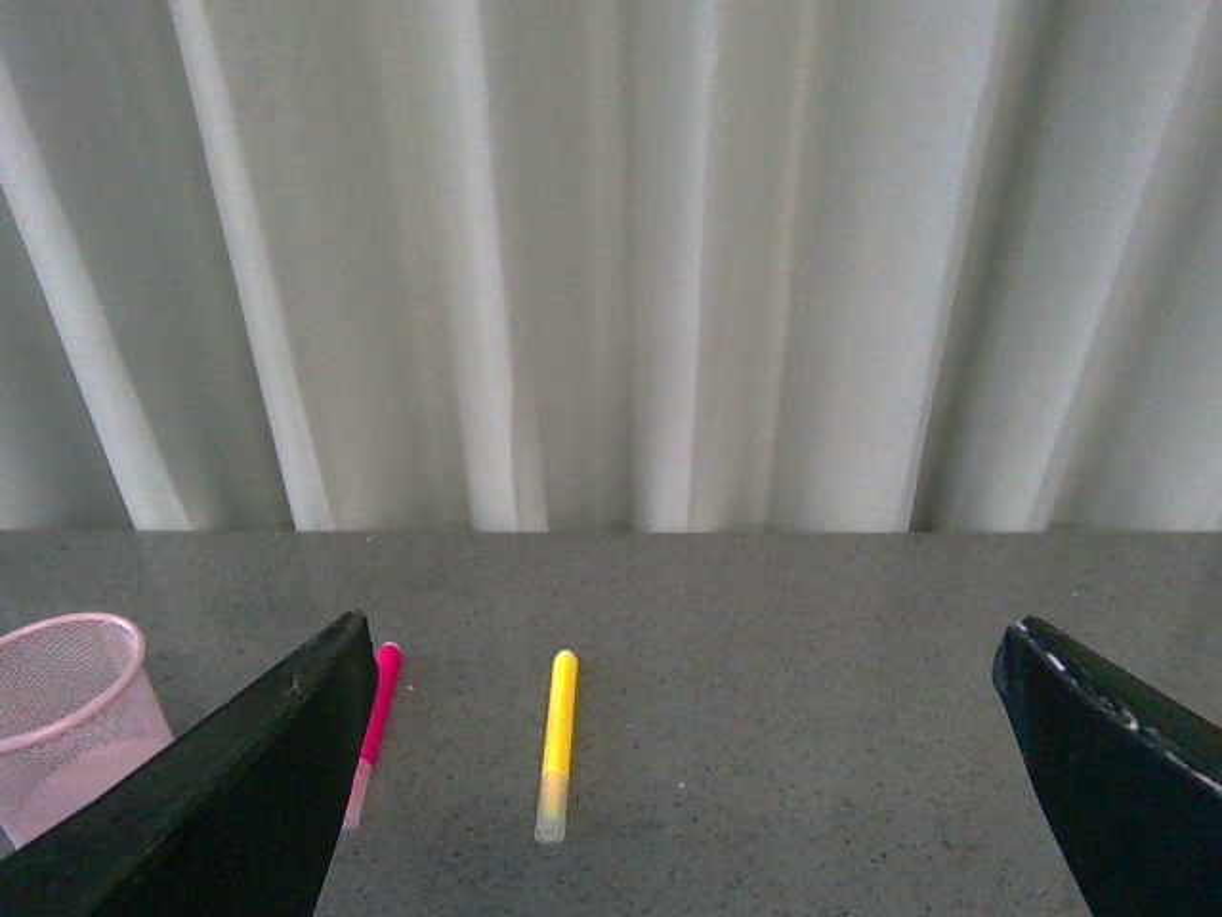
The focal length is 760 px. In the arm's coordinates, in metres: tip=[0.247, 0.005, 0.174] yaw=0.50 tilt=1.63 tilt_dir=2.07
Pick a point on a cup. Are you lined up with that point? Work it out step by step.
Cup: pixel (83, 721)
Spot straight below the gripper: below the image
Offset right in the image ≈ -0.250 m
Offset up in the image ≈ 0.168 m
Image right, in the arm's axes = (cos(yaw), sin(yaw)) = (cos(0.50), sin(0.50)) = (0.878, 0.479)
Image up, in the arm's axes = (-sin(yaw), cos(yaw)) = (-0.479, 0.878)
Move = offset right * image right + offset up * image up = -0.250 * (0.878, 0.479) + 0.168 * (-0.479, 0.878) = (-0.300, 0.028) m
Target = tip + move = (0.247, 0.005) + (-0.300, 0.028) = (-0.053, 0.033) m
Length of the move = sqrt((-0.300)^2 + 0.028^2) = 0.301 m
Lined up (within 0.02 m)? 0.301 >= 0.02, so no
